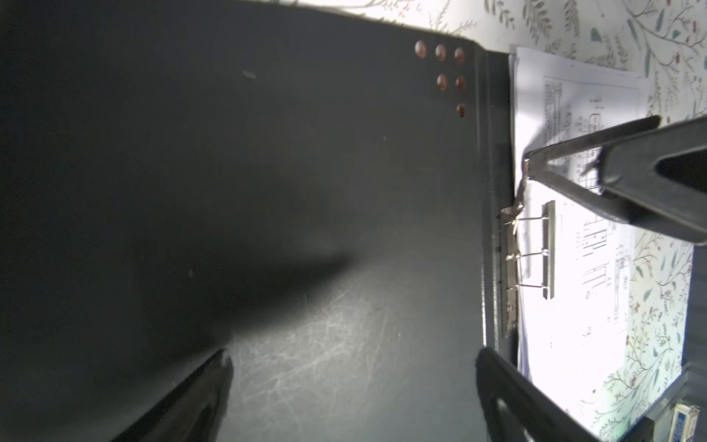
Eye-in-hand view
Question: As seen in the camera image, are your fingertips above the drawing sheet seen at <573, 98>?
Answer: No.

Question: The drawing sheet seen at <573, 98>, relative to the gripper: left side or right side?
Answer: Pretty sure it's right.

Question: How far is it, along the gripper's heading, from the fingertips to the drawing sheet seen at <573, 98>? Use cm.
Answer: About 17.3 cm along the axis.

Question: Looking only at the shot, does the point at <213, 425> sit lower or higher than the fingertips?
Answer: In the shot, the point at <213, 425> appears lower than the fingertips.

